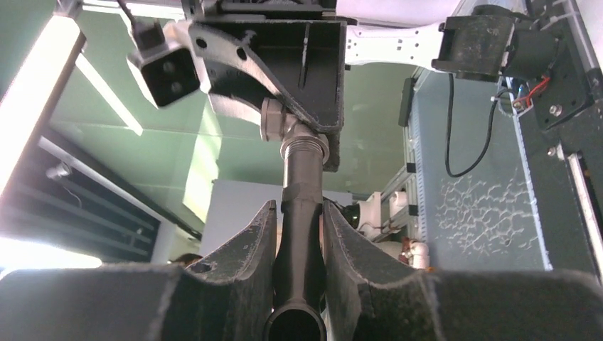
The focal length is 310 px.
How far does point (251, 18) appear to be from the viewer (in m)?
0.186

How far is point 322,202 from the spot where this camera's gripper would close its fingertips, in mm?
16

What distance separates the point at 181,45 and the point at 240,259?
0.197 metres

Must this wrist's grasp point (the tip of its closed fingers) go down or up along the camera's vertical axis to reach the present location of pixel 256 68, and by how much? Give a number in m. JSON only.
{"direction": "up", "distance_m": 0.076}

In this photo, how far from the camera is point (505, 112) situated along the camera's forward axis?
48.8 centimetres

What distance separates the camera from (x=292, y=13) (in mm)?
189

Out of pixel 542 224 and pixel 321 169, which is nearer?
pixel 321 169

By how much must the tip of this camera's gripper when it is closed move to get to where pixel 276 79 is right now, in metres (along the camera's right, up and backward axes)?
(-0.014, 0.068, -0.022)

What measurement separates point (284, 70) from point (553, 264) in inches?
16.20

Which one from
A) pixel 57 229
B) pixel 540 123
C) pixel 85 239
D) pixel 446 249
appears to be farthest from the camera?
pixel 85 239

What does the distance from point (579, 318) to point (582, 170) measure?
1.424 ft

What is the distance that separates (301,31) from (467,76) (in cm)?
30.9

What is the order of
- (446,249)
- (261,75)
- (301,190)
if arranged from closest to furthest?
(301,190) < (261,75) < (446,249)

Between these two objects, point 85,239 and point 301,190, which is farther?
point 85,239

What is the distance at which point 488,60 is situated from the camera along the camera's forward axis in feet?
1.231

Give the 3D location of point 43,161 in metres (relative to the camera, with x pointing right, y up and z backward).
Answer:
(-1.700, 0.060, -1.979)

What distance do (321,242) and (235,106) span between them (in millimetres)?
138

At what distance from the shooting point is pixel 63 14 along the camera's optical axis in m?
0.671

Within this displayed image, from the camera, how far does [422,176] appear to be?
0.796 meters

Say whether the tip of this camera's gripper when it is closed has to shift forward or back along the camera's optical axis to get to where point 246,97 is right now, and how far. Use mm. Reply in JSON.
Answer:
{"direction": "forward", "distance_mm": 68}

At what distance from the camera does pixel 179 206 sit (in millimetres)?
2989

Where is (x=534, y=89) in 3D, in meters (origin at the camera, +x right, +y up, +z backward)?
(0.312, 0.111, -0.411)

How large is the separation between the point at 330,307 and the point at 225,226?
2.044 metres

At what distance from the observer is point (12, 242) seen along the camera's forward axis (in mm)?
1901

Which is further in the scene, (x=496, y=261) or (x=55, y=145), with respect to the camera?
(x=55, y=145)

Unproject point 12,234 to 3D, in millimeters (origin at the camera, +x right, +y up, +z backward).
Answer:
(-1819, -400, -1894)

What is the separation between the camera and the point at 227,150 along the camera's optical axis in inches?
78.05
